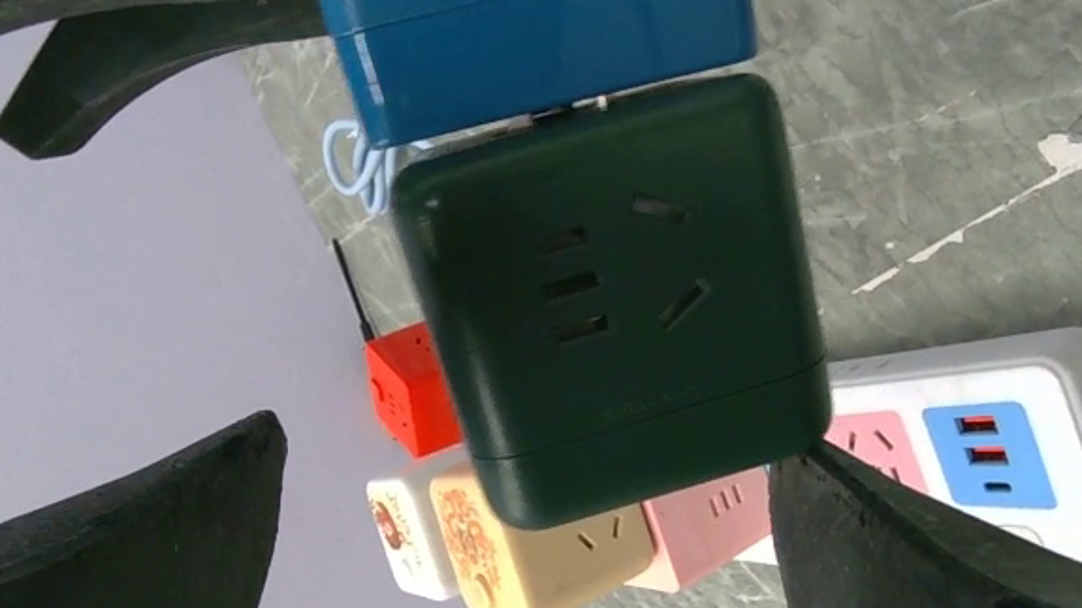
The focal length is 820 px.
Can you estimate how wide the green cube adapter at pixel [599, 228] actually is? Answer in centimetres. Tell me briefly.
Answer:
About 5.4cm.
What distance is the green cube adapter at pixel [599, 228] from the camera at? Answer in centimetres. Tell me briefly.
Answer:
Around 11.1cm.
